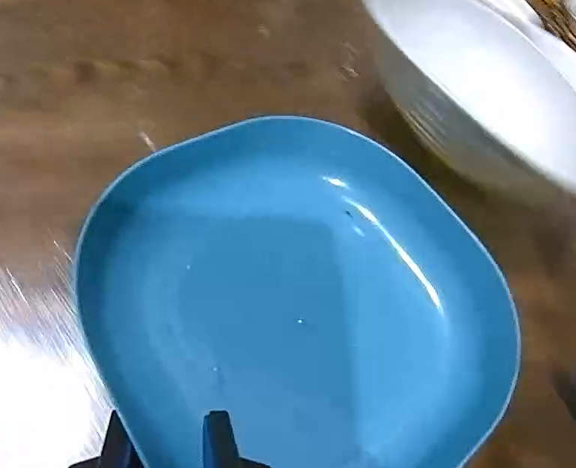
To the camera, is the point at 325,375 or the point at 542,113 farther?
the point at 542,113

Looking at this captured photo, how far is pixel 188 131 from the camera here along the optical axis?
181 millimetres

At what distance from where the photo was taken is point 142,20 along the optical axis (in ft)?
0.72

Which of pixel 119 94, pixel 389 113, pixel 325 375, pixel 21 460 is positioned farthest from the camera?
pixel 389 113

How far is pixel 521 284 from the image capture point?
197mm

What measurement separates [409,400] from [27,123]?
178 mm

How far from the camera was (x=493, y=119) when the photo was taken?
238mm

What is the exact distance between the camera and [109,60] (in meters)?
0.20

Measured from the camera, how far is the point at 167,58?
20.5 cm

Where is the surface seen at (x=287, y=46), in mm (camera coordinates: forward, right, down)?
(238, 4, -102)

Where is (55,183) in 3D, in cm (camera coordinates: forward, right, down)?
(15.1, -8.2, -2.1)

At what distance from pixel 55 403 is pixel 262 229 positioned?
87 millimetres

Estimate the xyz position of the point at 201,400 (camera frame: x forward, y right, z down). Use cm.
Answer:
(12.4, -2.4, 4.7)

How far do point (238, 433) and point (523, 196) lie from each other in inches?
6.07

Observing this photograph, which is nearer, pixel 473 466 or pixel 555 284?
pixel 473 466

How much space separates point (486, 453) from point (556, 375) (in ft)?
0.20

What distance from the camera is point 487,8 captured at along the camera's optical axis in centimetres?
23.4

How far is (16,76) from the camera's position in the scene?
175mm

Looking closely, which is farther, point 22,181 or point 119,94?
point 119,94

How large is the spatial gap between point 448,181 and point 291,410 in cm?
13.8

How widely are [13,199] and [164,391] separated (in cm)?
8.8

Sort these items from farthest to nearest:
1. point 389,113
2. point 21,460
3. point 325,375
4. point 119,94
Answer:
point 389,113 → point 119,94 → point 325,375 → point 21,460

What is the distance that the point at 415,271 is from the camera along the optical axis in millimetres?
166
